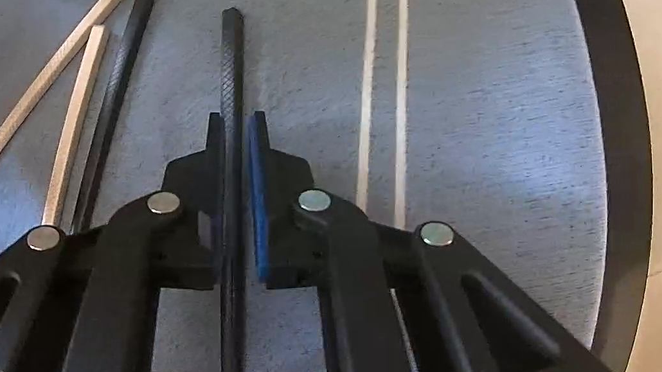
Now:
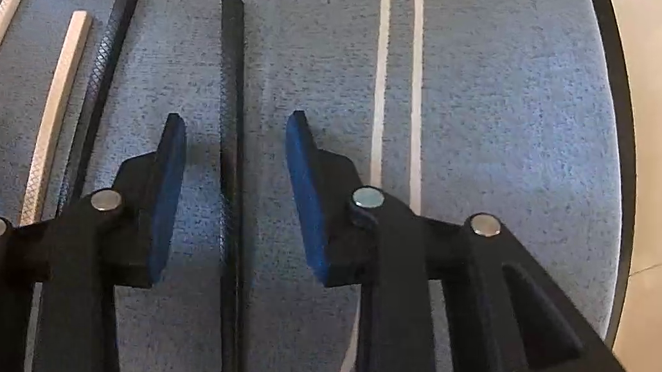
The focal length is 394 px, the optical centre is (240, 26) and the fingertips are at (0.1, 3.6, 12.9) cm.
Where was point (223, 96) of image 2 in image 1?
[224, 99]
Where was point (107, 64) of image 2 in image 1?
[123, 72]
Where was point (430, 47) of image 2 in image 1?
[414, 50]
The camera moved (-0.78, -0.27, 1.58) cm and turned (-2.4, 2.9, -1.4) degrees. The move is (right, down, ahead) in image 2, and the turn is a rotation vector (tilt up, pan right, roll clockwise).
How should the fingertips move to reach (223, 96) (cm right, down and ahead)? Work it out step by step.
In image 1: (224, 99)
Lens distortion: small
Without the rotation = (224, 99) rotated by (2.4, -2.9, 1.4) degrees = (203, 82)
Parallax in x = 203 - 223 = -20 px
Pixels from centre = 203 - 240 = -37 px
Depth = (focal length · move right - pixels from centre · move ahead) / parallax = (394 · (-0.78) - (-37) · 1.58) / (-20) = (-307.32 - (-58.46)) / (-20) = -248.86 / (-20) = 12.4 cm
Right of the camera = (x - centre x) · depth / focal length = (223 - 240) · 12.4 / 394 = -0.5 cm
Down from the camera = (y - centre y) · depth / focal length = (96 - 26) · 12.4 / 394 = 2.2 cm
From the fingertips = (right, down, depth) - fingertips = (-0.5, 2.2, 12.4) - (0.1, 3.6, 12.9) = (-0.6, -1.4, -0.5) cm
If I closed now, would that point be between the fingertips? maybe
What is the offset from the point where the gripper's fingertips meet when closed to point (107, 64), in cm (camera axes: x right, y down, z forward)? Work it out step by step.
In image 1: (123, 72)
Lens distortion: small
Without the rotation = (123, 72) rotated by (2.4, -2.9, 1.4) degrees = (101, 53)
Parallax in y = 53 - 64 = -11 px
Pixels from centre = 53 - 26 = 27 px
Depth = (focal length · move down - pixels from centre · move ahead) / parallax = (394 · (-0.27) - 27 · 1.58) / (-11) = (-106.38 - 42.66) / (-11) = -149.04 / (-11) = 13.5 cm
Right of the camera ≈ -4.7 cm
Down from the camera ≈ 1.4 cm
From the fingertips = (right, down, depth) - fingertips = (-4.7, 1.4, 13.5) - (0.1, 3.6, 12.9) = (-4.8, -2.2, 0.6) cm
If I closed now, would that point be between the fingertips? no
